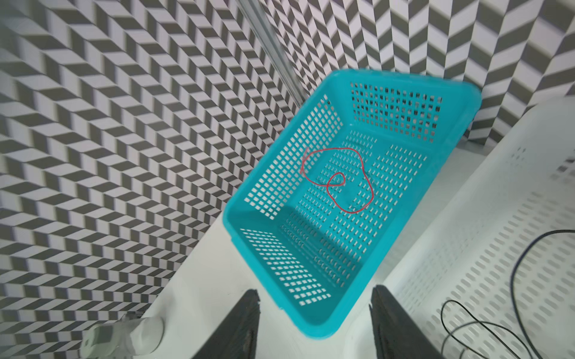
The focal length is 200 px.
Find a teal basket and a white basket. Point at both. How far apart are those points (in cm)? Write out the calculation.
Teal basket: at (314, 251), depth ≈ 37.7 cm
White basket: at (514, 202), depth ≈ 25.2 cm
Gap in the image plane ≈ 26.2 cm
Depth gap = 37.7 − 25.2 = 12.5 cm
Straight-line distance = √(gap in the image plane² + depth gap²) = √(26.2² + 12.5²) = 29.0 cm
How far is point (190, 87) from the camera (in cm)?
42.1
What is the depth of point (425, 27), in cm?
25.8
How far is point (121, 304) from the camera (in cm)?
51.9
